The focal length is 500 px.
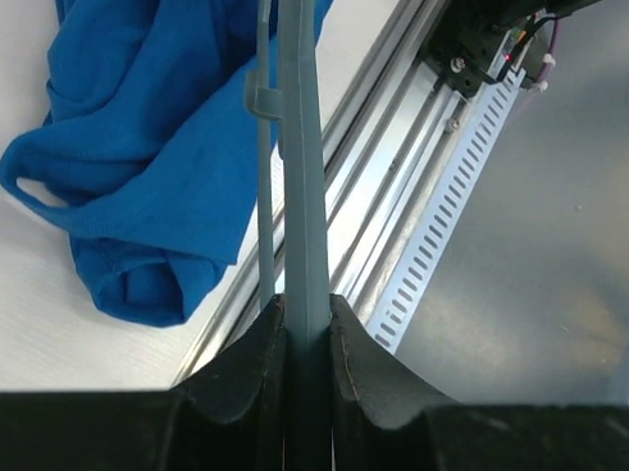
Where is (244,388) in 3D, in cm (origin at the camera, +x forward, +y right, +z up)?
(8.0, -1.1, -2.5)

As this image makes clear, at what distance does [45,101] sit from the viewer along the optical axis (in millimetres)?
301

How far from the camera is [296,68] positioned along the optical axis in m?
0.13

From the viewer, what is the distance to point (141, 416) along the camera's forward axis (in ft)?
0.11

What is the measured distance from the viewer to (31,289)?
0.29 metres

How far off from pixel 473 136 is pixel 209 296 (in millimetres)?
292

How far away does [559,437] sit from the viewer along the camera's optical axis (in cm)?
3.2

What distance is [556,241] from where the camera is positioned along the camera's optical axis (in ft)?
1.75

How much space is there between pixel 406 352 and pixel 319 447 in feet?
1.14

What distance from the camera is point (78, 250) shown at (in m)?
0.29

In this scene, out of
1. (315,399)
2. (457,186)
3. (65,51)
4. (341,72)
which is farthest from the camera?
(457,186)

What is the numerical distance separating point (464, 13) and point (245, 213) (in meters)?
0.29

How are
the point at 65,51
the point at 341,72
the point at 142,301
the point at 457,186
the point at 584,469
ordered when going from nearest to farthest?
the point at 584,469 → the point at 65,51 → the point at 142,301 → the point at 341,72 → the point at 457,186

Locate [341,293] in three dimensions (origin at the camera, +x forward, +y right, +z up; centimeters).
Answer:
(40.1, 2.1, -4.7)

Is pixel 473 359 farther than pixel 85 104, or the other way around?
pixel 473 359

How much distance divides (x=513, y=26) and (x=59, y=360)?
47.3 cm

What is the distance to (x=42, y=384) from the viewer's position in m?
0.30

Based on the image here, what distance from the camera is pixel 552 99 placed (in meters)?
0.54

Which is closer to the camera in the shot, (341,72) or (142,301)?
(142,301)

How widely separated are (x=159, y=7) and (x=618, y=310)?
1.898 ft

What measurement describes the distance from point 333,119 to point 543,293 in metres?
0.29

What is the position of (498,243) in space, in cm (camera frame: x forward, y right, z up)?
(49.0, 18.0, -0.8)

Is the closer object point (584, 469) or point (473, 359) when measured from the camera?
point (584, 469)
